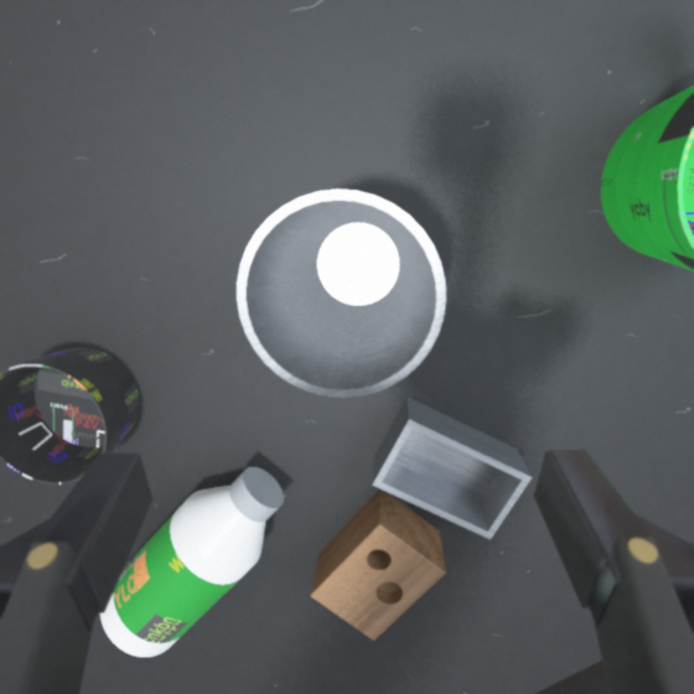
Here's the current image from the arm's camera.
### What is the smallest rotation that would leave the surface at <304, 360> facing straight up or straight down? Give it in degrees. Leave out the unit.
84

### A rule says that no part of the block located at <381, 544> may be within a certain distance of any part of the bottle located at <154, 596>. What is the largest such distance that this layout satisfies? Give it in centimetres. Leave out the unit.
4

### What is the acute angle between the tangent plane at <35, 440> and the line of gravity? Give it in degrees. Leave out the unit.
5

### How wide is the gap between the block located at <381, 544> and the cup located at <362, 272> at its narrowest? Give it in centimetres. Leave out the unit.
11

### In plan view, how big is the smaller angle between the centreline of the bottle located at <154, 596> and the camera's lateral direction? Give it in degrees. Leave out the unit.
49

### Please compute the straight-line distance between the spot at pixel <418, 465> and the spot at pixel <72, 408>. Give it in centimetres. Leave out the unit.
22

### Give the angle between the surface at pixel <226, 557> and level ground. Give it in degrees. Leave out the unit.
35

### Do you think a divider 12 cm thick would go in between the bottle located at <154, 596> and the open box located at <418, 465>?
no

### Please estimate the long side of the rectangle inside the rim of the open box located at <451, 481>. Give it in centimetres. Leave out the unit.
7

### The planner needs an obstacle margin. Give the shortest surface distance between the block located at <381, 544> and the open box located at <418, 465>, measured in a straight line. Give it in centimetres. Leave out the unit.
2

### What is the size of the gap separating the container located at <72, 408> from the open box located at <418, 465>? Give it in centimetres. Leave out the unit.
15

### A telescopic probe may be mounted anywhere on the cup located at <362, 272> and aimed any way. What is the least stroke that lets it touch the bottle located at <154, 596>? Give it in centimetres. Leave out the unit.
11

